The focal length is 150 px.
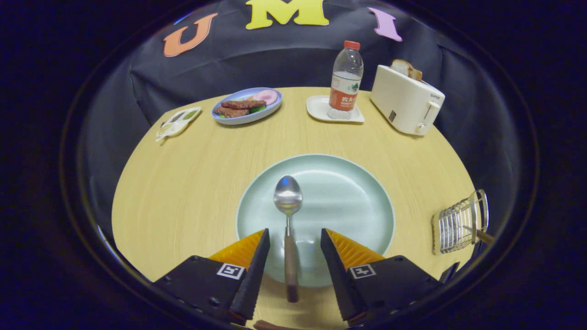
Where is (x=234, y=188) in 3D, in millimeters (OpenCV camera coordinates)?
(-102, 38, 221)

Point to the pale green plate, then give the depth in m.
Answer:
(339, 201), 0.202 m

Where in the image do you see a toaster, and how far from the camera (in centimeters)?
(406, 101), 23.3 centimeters

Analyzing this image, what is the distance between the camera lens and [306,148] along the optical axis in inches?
11.07

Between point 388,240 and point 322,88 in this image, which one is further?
point 322,88

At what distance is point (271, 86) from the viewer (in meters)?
0.56

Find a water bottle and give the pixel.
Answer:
(345,82)

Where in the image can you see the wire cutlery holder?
(458, 223)

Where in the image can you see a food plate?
(246,105)

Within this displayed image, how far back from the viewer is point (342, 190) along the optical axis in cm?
21.3

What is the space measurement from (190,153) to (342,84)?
1.252 feet

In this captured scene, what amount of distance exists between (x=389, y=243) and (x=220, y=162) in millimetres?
318

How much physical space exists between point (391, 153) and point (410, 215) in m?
0.16

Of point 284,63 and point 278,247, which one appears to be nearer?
point 278,247

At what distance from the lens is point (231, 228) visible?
0.580ft

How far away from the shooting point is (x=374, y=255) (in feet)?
0.26

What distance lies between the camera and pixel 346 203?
200 mm

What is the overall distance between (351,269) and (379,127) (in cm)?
37.3

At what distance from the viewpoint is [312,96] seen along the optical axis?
409 millimetres

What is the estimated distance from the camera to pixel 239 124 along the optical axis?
0.34 meters

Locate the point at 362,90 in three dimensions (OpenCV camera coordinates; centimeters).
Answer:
(31.4, -43.6, 57.4)

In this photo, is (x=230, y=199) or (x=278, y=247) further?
(x=230, y=199)
